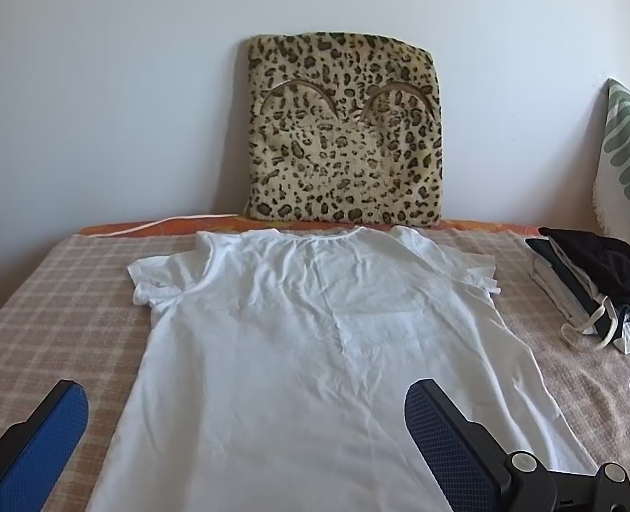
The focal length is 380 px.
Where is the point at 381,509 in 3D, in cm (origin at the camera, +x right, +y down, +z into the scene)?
(5.2, 16.8, 21.0)

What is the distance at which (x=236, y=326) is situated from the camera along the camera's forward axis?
0.38 meters

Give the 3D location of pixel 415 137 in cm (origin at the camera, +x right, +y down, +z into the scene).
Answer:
(18.4, -20.9, 63.9)

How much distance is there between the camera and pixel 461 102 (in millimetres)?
669

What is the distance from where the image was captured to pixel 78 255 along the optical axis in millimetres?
519

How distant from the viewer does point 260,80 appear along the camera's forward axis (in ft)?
2.00

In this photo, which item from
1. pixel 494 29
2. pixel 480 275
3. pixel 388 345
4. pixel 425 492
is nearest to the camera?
pixel 425 492

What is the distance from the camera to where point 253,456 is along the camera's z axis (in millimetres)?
243

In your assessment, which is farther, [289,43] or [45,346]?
[289,43]

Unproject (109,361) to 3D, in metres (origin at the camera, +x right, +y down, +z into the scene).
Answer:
(-0.200, 0.104, 0.321)

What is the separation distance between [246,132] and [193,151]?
103 mm

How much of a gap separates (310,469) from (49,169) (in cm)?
74.4

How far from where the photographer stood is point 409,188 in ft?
2.15

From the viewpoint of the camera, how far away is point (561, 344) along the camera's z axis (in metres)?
0.37

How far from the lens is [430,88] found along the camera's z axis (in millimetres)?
615

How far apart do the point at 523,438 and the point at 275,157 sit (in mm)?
561

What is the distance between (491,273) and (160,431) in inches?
18.25

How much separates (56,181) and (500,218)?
0.95 meters

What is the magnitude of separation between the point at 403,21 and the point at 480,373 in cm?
61.1

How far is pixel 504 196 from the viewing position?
2.450 ft

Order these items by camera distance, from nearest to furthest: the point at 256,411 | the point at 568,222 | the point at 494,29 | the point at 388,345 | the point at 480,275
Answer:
1. the point at 256,411
2. the point at 388,345
3. the point at 480,275
4. the point at 494,29
5. the point at 568,222

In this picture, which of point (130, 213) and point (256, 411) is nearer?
point (256, 411)
